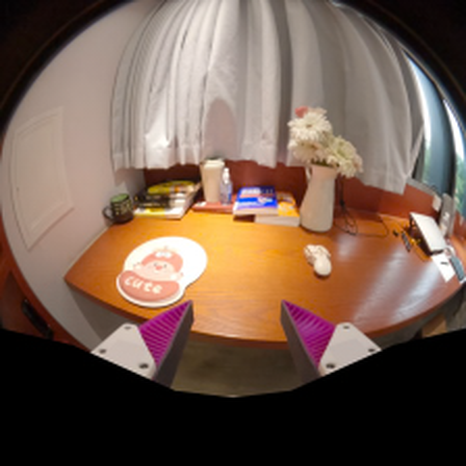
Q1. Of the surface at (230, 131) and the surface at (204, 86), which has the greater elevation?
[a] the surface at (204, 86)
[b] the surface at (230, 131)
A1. a

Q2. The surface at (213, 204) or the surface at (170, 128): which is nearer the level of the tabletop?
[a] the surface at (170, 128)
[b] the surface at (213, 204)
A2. b

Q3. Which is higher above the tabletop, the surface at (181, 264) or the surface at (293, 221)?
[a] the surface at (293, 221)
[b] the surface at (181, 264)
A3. a

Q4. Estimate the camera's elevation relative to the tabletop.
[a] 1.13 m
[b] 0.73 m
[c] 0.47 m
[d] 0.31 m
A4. d

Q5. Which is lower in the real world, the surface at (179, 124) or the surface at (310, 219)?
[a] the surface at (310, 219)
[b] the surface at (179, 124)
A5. a

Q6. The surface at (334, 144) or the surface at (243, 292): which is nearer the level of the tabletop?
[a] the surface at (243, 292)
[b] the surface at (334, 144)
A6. a

